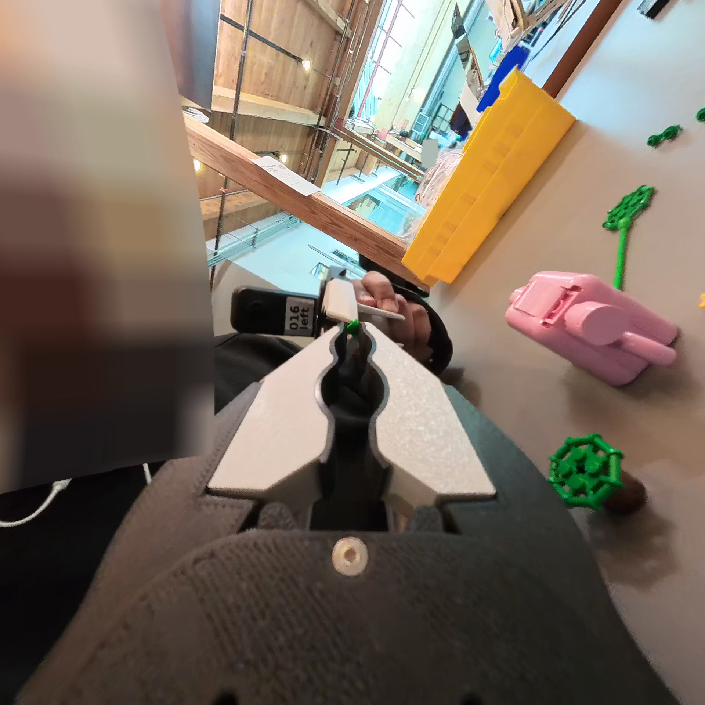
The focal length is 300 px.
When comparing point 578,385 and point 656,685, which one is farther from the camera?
point 578,385

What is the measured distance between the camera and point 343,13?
4462 mm

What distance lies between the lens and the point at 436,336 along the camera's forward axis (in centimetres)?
29.8

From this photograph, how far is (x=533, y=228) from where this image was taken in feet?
1.075

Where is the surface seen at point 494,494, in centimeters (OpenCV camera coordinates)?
(3.1, 3.1, 6.4)

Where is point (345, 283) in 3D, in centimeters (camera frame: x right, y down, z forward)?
(-0.5, -4.8, 20.4)

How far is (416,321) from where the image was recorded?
269 mm

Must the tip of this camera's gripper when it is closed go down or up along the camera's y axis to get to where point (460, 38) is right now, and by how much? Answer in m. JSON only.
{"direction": "up", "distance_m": 1.894}

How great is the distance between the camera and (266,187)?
1.927m

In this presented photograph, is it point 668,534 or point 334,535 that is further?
point 668,534

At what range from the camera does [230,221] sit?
450.1 cm

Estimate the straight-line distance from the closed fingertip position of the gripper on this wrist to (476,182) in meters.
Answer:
0.414

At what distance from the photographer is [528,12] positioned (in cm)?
373.6

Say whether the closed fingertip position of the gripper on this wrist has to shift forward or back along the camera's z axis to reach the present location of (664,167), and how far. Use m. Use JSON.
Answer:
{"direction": "forward", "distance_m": 0.033}

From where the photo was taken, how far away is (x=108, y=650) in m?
0.040

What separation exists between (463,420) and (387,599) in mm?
48

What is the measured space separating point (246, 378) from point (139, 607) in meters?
0.328

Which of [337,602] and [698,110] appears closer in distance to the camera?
[337,602]

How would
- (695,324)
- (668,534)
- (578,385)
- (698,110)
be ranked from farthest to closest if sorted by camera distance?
(698,110) → (578,385) → (695,324) → (668,534)

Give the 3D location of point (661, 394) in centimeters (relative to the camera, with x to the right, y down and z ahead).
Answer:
(12.4, 1.7, 11.9)

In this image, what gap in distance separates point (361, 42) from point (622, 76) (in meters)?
6.318

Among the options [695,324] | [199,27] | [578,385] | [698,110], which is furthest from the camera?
[199,27]

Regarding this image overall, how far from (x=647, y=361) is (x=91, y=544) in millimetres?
342

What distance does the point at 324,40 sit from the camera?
4.462 meters

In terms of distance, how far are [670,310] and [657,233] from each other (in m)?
0.060

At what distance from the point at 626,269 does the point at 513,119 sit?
13.41 inches

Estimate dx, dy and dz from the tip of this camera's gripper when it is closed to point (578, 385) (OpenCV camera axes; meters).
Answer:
(0.122, 0.032, 0.007)
